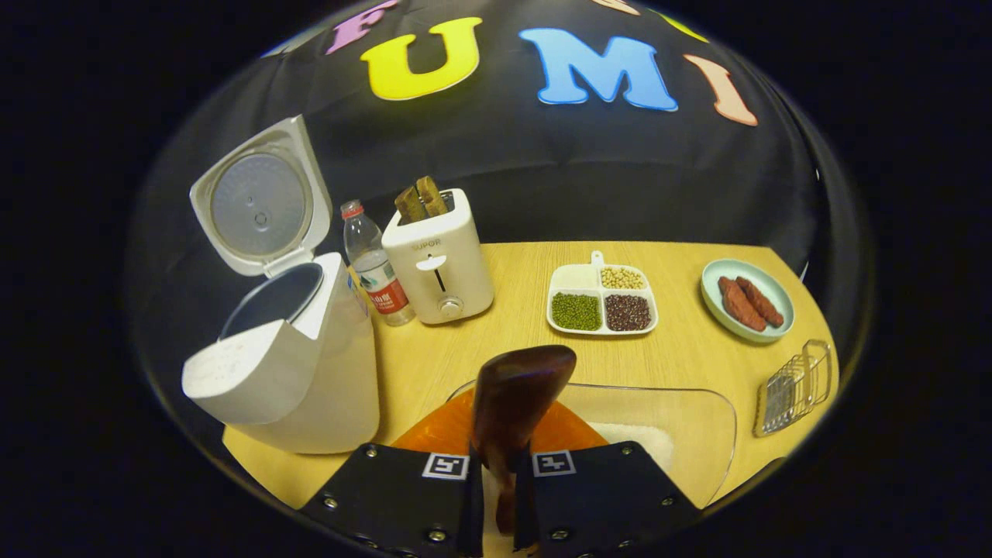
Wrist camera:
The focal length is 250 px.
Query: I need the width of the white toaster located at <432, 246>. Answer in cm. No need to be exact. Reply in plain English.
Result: In reality, the white toaster located at <432, 246> is 11 centimeters wide.
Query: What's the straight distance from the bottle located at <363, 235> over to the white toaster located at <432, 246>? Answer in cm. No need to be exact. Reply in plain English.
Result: distance from the bottle located at <363, 235> to the white toaster located at <432, 246> is roughly 10 centimeters
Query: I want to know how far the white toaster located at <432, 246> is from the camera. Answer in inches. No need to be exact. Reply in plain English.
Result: The estimated depth of the white toaster located at <432, 246> from the camera is 11 inches.
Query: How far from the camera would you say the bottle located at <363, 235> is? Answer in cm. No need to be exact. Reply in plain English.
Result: The estimated depth of the bottle located at <363, 235> from the camera is 29 centimeters.
